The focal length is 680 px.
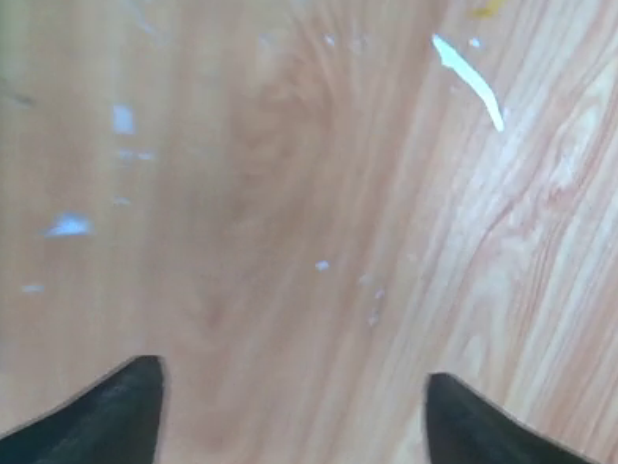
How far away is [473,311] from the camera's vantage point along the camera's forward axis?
230 mm

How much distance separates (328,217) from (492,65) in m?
0.067

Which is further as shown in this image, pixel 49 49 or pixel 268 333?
pixel 268 333

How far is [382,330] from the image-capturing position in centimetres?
23.4

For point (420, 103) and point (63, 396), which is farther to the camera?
point (63, 396)

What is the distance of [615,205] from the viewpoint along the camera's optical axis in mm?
215

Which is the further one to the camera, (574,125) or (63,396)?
(63,396)

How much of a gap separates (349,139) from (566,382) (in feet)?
0.377

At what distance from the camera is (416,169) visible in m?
0.215

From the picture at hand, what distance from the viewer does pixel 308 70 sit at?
0.208 metres

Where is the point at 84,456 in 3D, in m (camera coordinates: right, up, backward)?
(-0.032, -0.032, -0.092)

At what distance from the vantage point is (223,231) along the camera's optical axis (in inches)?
8.90

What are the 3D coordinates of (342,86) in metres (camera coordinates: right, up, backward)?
(0.010, 0.043, -0.209)

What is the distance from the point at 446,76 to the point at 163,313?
122 millimetres

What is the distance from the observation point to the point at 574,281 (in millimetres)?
224

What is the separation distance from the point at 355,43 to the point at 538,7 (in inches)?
2.05

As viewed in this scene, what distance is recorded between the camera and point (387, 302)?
0.231 metres
